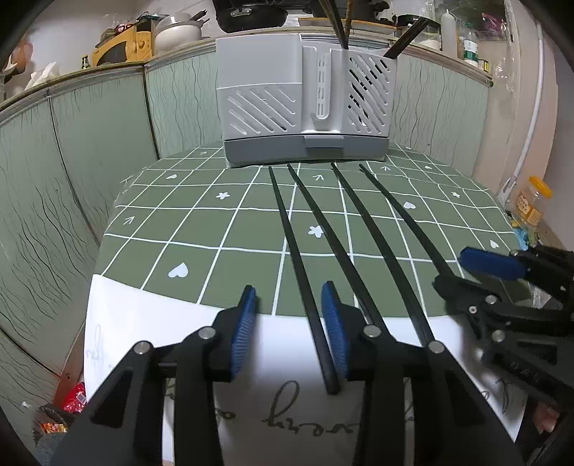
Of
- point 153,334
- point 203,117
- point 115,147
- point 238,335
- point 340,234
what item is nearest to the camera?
point 238,335

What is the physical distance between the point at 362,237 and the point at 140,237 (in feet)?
0.640

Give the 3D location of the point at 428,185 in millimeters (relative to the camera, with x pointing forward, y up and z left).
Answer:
(248, 72, -191)

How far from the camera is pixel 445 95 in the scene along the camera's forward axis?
490mm

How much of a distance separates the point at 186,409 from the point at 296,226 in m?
0.152

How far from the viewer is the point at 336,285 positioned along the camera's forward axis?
13.4 centimetres

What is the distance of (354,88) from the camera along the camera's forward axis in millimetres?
231

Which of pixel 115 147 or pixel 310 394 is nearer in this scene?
pixel 310 394

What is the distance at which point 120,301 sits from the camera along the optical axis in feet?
0.388

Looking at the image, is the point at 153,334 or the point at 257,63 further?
the point at 257,63

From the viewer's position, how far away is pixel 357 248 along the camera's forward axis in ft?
0.519

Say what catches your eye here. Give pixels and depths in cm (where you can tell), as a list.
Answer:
- grey utensil holder [305,104]: 24.3 cm
- green checked tablecloth [201,229]: 17.9 cm
- shelf [184,50]

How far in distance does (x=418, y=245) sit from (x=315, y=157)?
0.182m

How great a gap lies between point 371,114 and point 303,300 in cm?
26.7

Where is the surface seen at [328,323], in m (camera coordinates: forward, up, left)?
(0.102, -0.042, -0.020)

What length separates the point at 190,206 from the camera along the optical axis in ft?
0.678

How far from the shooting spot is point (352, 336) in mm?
75

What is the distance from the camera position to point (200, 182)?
249 mm
